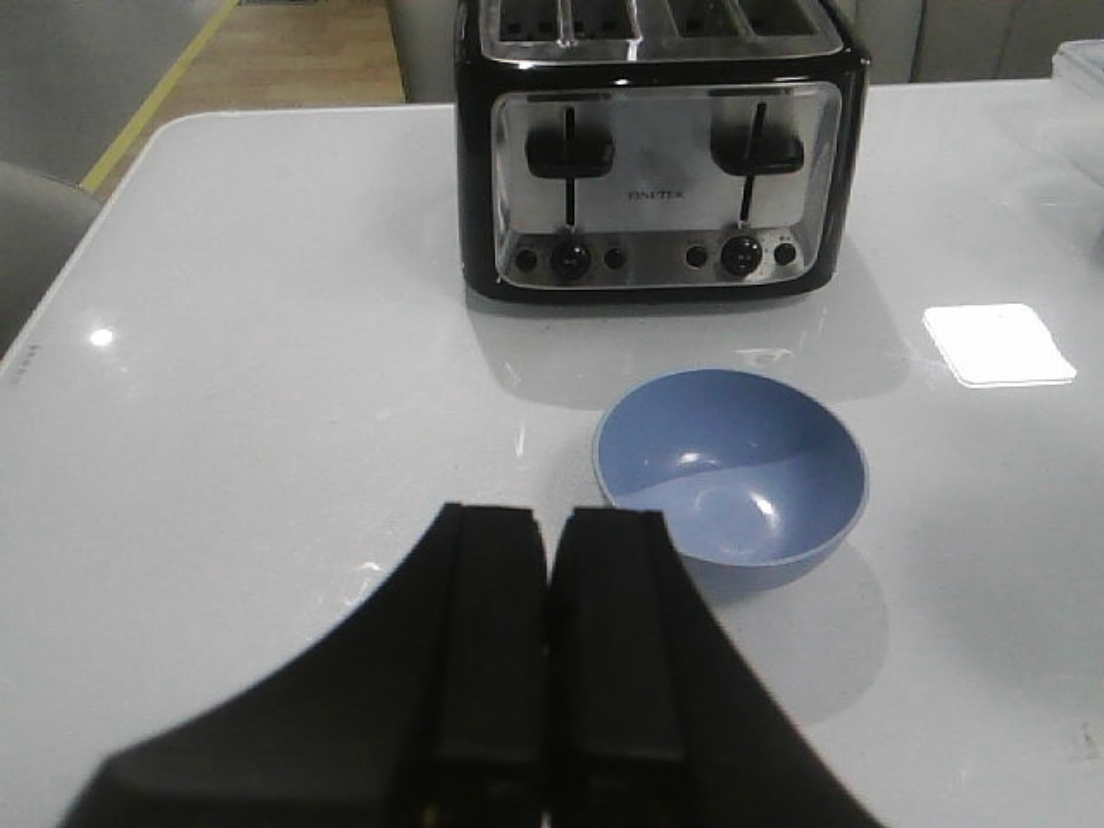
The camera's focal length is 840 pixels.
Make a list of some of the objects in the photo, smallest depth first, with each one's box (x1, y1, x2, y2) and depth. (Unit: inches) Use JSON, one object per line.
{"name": "blue bowl", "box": [593, 369, 868, 588], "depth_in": 18.9}
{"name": "black silver toaster", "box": [455, 0, 869, 302], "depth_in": 20.5}

